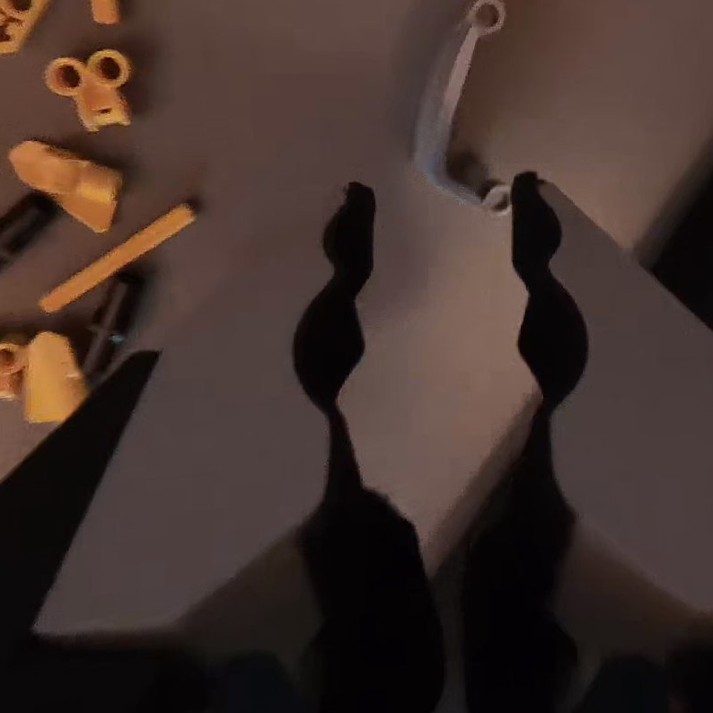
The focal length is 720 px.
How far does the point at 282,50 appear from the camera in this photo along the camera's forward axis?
0.519ft

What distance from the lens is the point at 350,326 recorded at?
0.352 feet

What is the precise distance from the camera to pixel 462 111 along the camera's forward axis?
166 millimetres

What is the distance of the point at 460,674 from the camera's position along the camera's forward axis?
22.0 cm

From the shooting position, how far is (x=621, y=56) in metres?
0.162

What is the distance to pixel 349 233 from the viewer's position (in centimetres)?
12.4

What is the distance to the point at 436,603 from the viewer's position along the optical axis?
0.731 ft

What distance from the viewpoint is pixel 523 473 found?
0.669 ft

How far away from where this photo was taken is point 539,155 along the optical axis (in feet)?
0.563
